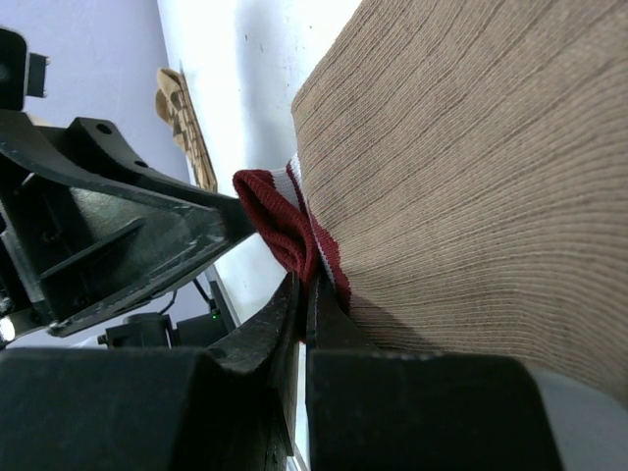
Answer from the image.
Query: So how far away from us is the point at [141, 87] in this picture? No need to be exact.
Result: The point at [141, 87] sits about 65 cm away.
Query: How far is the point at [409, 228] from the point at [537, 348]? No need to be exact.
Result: They're about 4 cm apart.
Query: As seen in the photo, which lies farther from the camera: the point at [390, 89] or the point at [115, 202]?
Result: The point at [115, 202], it's more distant.
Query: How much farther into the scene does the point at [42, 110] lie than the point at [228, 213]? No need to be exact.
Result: It's 45 cm farther away.
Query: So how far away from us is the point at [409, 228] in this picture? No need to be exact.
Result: That's 10 cm.
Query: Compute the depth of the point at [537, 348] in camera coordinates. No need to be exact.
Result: It's roughly 7 cm from the lens.
